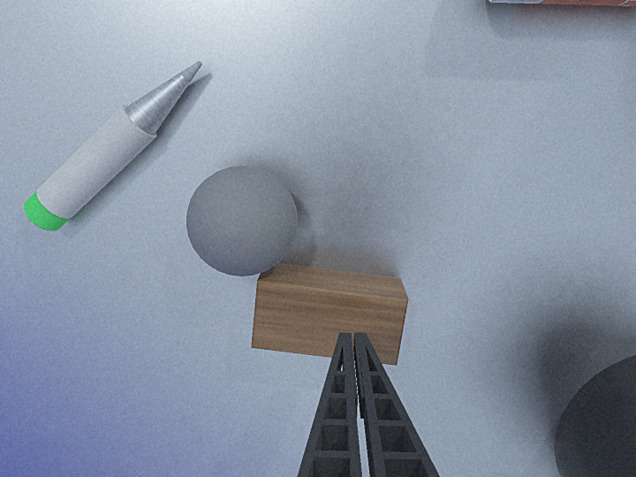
- How far does the spot at pixel column 483, row 249 lie from the point of view of this shot?
- 203 mm
- The marker at column 104, row 154 is how far from the camera?
- 182 mm
- What's the distance from my viewpoint to the spot at pixel column 161, row 282?
- 211 mm
- From the camera's point of view, is the ball at column 241, row 221 more than 200 mm away?
- no
- What distance is the block at column 326, row 310 from the camera at?
- 185 mm
